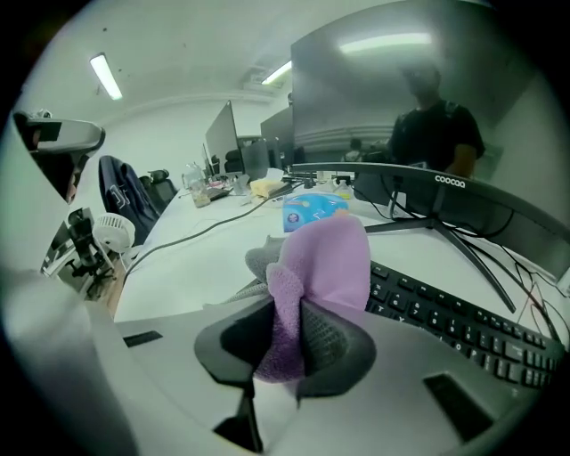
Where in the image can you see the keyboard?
(455, 321)

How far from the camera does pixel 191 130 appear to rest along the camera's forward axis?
268.7 cm

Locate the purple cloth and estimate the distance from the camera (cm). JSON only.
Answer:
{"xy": [324, 264], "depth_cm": 11.4}

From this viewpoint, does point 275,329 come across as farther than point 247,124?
No

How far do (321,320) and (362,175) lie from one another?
1.193 ft

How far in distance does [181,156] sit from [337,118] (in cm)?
432.7

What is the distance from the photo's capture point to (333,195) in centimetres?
29.2

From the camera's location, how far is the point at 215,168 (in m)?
1.017

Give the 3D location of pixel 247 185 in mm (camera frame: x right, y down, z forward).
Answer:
(-291, -307, 882)

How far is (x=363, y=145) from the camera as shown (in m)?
0.192

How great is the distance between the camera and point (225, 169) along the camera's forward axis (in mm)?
827

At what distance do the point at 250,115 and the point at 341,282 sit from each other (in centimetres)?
501.5

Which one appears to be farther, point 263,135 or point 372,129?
point 263,135

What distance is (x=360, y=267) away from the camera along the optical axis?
115 mm

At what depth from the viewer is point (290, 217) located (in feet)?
0.876

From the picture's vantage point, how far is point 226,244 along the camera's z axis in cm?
26.7

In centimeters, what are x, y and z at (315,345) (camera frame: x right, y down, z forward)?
(1.7, 7.6, 7.2)

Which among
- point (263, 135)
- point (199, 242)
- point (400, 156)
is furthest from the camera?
point (263, 135)

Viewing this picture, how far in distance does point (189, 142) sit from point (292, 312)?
4519 millimetres
